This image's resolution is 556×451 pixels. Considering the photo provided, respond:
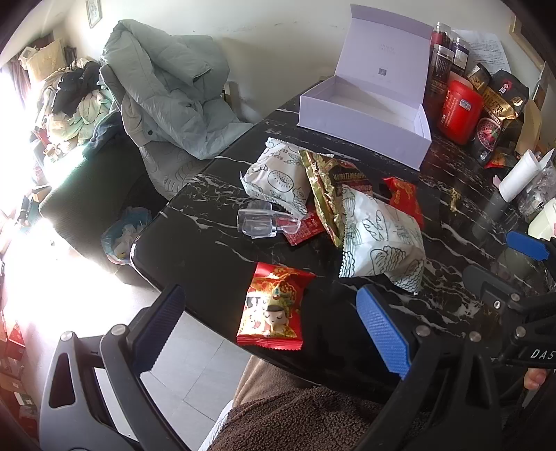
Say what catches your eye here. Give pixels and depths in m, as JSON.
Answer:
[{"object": "pale green puffy coat", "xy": [167, 90], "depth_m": 0.573}]

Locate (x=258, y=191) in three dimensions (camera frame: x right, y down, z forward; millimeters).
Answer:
(-14, -32, 221)

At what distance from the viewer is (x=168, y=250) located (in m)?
0.21

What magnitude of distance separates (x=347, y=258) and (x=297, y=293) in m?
0.05

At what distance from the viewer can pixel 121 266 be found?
850 mm

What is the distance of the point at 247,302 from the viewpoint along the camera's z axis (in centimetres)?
16.0

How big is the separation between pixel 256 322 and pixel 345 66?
1.826ft

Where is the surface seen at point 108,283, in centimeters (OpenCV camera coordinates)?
(-93.9, 35.7, 93.2)

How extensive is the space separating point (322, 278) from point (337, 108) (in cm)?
25.5

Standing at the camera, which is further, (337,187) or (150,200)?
(150,200)

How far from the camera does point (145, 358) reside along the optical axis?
61 millimetres

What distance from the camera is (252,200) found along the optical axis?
23.5 centimetres

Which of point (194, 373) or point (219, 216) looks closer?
point (219, 216)

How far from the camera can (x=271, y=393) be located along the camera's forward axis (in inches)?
10.90

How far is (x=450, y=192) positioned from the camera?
254 millimetres

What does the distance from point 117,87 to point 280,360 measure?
0.81 m

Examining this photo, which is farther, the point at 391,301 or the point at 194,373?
the point at 194,373

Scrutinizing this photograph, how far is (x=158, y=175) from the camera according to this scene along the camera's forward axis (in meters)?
0.67
